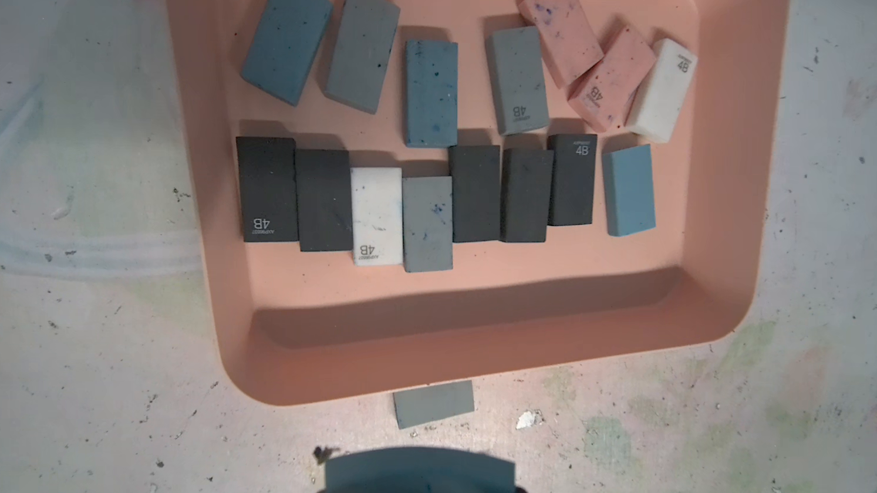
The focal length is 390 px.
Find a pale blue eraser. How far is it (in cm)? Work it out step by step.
Position in the image: (430, 56)
Edge pixels: (406, 93), (456, 93)
Size in pixels = 456 - 406 = 50 px
Actual size ~ 2.4 cm
Depth = focal length * actual size / size in pixels = 390 * 2.4 / 50 = 18.7 cm
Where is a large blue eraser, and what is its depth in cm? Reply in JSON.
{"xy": [297, 12], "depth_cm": 16.9}
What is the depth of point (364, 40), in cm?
17.6
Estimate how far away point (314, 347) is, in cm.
20.7
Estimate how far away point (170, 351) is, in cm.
19.4
